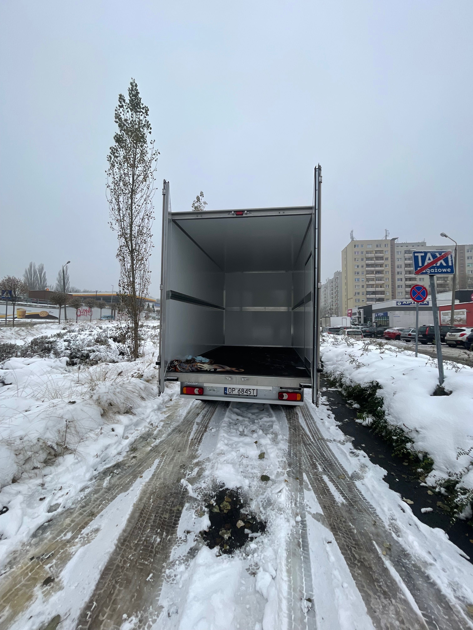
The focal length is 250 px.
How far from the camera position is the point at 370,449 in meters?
3.29

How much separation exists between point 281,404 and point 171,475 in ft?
5.71

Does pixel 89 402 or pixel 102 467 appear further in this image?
pixel 89 402

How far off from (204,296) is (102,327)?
10050 mm

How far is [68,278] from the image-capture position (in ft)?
107

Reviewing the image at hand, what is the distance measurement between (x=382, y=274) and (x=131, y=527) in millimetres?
81894

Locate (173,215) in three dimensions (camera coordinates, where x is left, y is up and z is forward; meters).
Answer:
(0.90, 1.43, 3.62)

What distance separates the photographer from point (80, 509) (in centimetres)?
218

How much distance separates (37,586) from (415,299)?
28.8ft

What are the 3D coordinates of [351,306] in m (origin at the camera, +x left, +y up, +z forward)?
(-32.67, 2.33, 72.00)

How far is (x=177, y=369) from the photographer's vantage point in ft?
12.3

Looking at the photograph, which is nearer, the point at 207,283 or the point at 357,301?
the point at 207,283

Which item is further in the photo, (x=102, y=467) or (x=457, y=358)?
(x=457, y=358)

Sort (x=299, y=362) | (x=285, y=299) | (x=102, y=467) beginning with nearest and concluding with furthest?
(x=102, y=467) < (x=299, y=362) < (x=285, y=299)

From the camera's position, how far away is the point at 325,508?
222 centimetres

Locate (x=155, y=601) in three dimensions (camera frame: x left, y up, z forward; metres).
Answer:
(0.47, -1.67, 1.48)

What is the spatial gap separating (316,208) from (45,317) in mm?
40695

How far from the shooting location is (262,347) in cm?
768

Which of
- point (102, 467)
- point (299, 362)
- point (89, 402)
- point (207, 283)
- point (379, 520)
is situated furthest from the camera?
point (207, 283)

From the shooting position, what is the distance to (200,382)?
360 centimetres

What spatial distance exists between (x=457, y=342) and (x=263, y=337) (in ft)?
54.8

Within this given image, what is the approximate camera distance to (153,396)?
16.3 feet

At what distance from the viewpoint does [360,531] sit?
1979 mm
